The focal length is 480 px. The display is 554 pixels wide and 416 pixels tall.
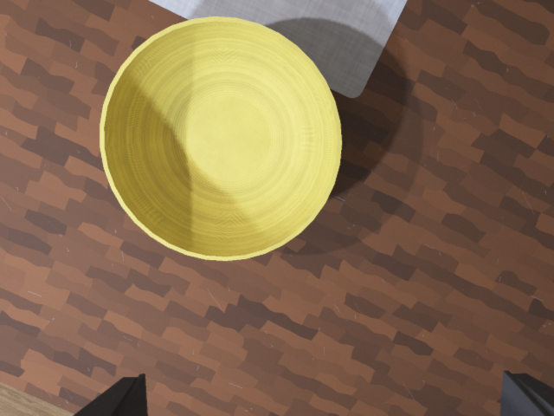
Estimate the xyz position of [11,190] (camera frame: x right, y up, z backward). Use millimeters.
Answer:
(-225, 15, -406)

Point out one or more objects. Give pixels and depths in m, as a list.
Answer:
- bowl [220,138]: 0.390 m

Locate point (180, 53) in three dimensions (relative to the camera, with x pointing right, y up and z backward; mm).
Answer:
(-71, 114, -351)

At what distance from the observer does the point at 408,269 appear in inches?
16.43

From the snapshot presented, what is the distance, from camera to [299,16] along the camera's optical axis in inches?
14.67

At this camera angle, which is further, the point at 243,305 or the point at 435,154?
the point at 243,305

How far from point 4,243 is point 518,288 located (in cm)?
45.1

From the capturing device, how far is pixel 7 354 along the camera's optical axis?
44.0 centimetres

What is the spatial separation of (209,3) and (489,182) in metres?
0.269

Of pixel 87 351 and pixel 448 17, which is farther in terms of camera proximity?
pixel 87 351

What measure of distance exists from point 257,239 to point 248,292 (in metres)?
0.075

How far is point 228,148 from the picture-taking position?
0.392 m

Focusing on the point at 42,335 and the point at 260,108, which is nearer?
the point at 260,108

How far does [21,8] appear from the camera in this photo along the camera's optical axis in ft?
1.227

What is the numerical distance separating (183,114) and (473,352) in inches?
13.00

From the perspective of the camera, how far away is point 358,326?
43.0 centimetres

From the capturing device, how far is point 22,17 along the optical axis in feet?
1.232

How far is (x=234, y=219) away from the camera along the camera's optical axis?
0.389m
